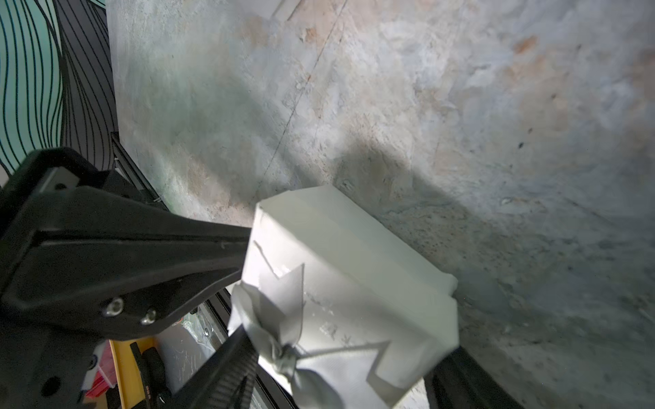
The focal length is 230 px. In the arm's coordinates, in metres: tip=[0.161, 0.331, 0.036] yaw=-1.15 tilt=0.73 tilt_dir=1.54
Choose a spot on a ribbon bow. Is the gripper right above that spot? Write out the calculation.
Ribbon bow: at (283, 350)
Spot straight below the gripper: (334, 333)
Gap right in the picture ≈ -0.008 m
Gap up in the picture ≈ 0.001 m
Picture right, in the arm's axes = (cos(yaw), sin(yaw)) = (cos(-1.15), sin(-1.15)) = (0.408, -0.913)
Picture up, in the arm's axes = (-sin(yaw), cos(yaw)) = (0.913, 0.408)
Move = gap right * picture right + gap up * picture up = -0.008 * (0.408, -0.913) + 0.001 * (0.913, 0.408) = (-0.002, 0.008) m
Target = tip + move = (0.161, 0.331) + (-0.002, 0.008) = (0.159, 0.339) m
Length of the move = sqrt((-0.002)^2 + 0.008^2) = 0.008 m
Lined up (within 0.02 m)? 0.008 < 0.02, so yes
